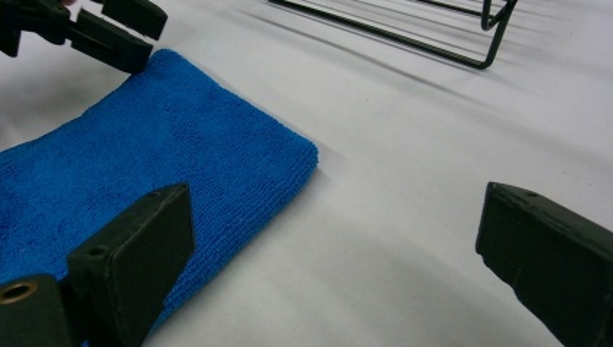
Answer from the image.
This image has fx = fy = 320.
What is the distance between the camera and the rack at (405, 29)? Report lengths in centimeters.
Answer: About 22.2cm.
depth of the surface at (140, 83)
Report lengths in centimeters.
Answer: About 21.5cm.
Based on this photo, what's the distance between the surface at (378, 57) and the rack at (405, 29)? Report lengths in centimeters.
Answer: About 3.5cm.
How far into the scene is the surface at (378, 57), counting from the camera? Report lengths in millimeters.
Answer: About 209mm.
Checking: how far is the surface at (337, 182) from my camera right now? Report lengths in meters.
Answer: About 0.159m.
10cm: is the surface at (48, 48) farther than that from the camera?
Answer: Yes.
